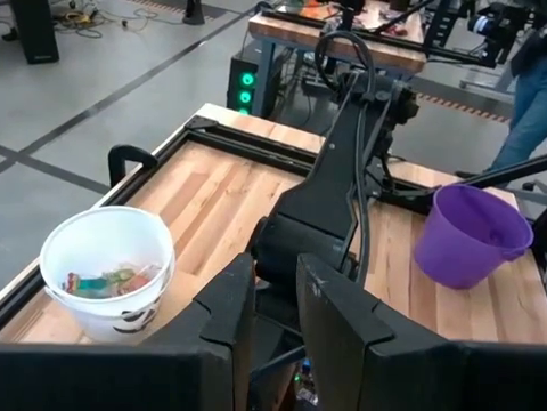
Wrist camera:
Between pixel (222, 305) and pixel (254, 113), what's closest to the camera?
Pixel (222, 305)
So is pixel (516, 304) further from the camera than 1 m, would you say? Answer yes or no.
No
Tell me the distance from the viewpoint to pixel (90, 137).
2.265 m
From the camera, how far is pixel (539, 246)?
0.720 m
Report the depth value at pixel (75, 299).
0.364 m
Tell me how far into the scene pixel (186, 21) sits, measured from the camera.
4.309 m
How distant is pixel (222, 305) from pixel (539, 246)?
0.823 m
